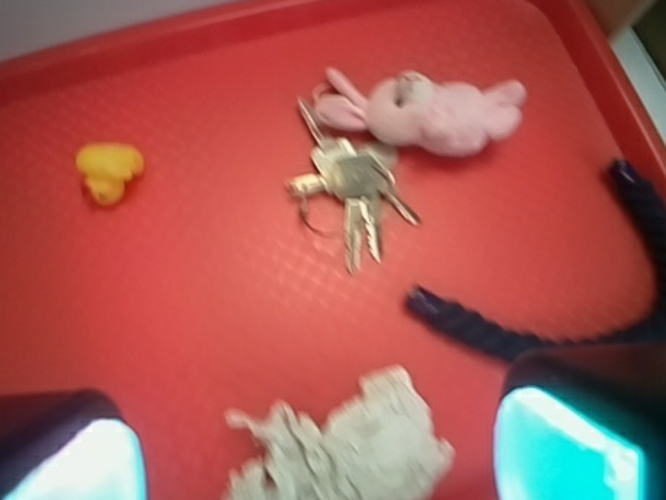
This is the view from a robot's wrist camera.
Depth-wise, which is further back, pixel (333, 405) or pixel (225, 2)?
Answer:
pixel (225, 2)
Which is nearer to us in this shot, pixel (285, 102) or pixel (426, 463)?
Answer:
pixel (426, 463)
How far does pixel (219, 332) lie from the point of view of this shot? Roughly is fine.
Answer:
9 inches
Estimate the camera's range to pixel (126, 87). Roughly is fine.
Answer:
11 inches
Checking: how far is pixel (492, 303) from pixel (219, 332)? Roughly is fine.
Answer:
5 inches
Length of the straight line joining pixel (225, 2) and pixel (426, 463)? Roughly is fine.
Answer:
10 inches
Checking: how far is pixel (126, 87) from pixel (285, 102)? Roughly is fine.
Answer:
4 inches
